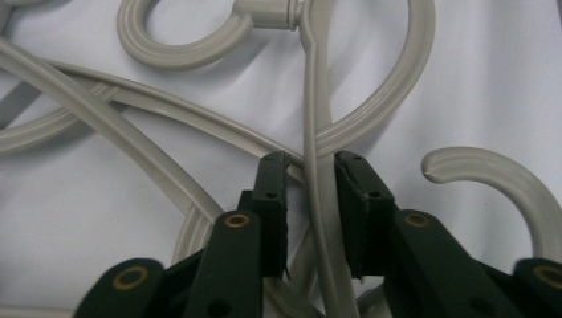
1. Tell me the distance from the viewpoint to the spot at column 263, row 92.
13.1 cm
2. What's the distance from my viewpoint to the spot at column 57, row 216?
11.4 cm
3. How far away does the spot at column 492, row 105 sit from the point where this was shot?
13.9 cm
4. Going by depth from the camera, is the spot at column 11, row 221 the nearer one relative to the spot at column 537, row 207? Answer yes or no.
no
5. For this image, determine the depth of the spot at column 419, row 32.
9.3 cm
6. If I'm looking through this camera, how far away is the spot at column 504, row 232?
12.6 cm
7. How far is the spot at column 492, row 105 from the spot at column 504, row 232?
6.0 cm
